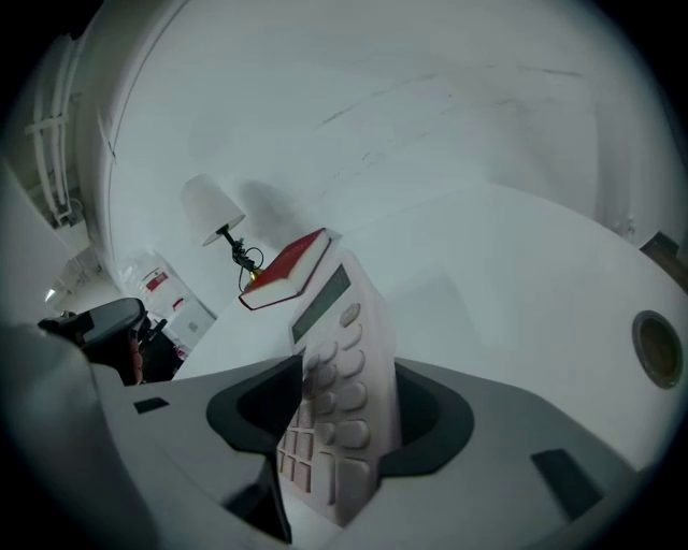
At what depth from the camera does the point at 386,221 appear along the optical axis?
42.2 cm

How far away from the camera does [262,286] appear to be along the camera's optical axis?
318 mm

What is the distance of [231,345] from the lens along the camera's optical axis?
1.009ft

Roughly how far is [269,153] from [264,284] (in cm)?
39.3

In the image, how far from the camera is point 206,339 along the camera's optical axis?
385mm

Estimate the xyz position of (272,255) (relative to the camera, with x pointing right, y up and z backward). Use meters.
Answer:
(-0.268, 0.077, -0.601)

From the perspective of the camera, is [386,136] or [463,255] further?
[386,136]

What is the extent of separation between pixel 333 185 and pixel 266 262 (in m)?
0.405

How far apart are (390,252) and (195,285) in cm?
118.0

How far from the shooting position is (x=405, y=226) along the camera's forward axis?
0.355 metres

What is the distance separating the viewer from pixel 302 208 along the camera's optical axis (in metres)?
0.481

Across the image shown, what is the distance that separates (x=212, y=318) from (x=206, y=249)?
610 mm

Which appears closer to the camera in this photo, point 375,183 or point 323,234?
point 375,183

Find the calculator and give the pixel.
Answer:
(339, 365)

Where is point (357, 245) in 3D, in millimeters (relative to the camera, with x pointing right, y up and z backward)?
(39, 73, -398)

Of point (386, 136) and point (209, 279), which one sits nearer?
point (386, 136)

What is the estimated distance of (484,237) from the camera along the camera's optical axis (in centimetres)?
21.0

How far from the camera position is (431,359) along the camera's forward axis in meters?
0.138
